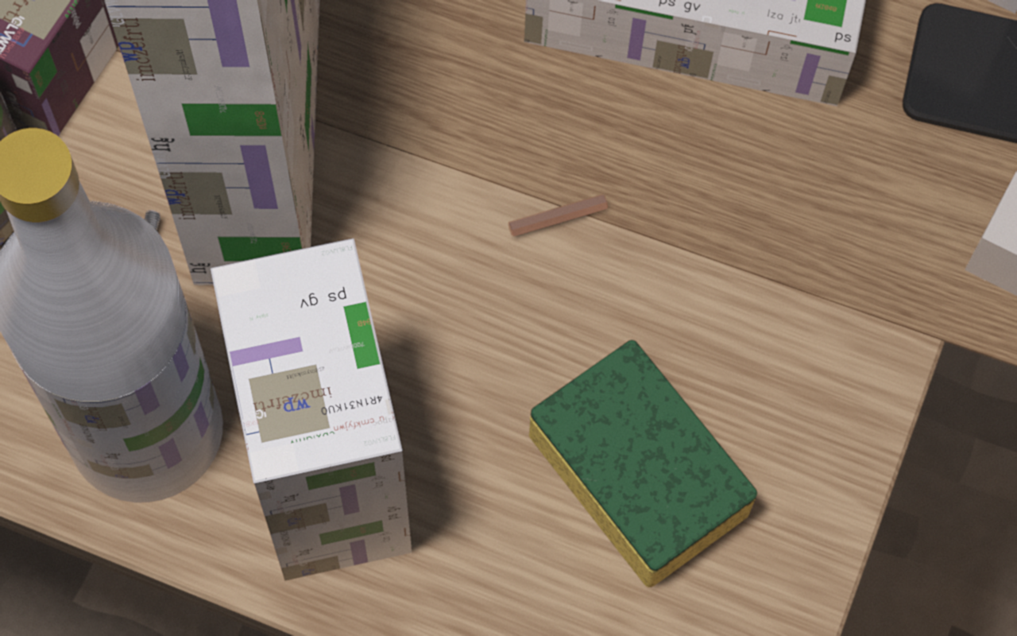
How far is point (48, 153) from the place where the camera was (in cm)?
79.5

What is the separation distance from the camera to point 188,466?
1.039 m

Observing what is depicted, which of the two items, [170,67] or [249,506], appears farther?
[249,506]

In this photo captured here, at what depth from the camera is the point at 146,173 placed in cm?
112.3

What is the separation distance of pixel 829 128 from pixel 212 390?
0.349 meters

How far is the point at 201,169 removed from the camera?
97.2cm

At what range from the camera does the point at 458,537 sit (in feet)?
3.465

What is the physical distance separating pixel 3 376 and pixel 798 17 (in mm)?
433

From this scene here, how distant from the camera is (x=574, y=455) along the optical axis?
40.65 inches

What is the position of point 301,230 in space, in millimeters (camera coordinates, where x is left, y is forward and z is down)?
(99, 1049, -42)

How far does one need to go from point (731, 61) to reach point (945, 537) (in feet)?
2.996

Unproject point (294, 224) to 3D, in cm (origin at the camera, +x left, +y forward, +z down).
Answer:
(10.0, 102.8, -4.4)

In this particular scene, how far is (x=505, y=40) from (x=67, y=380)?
0.356 meters

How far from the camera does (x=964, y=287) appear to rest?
1105 mm

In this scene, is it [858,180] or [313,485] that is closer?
[313,485]

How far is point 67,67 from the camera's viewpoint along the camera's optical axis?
109.7 cm

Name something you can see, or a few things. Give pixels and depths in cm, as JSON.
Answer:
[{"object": "sponge", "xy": [641, 463], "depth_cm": 103.2}, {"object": "box", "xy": [315, 408], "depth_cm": 90.8}]

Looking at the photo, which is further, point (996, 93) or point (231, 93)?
point (996, 93)
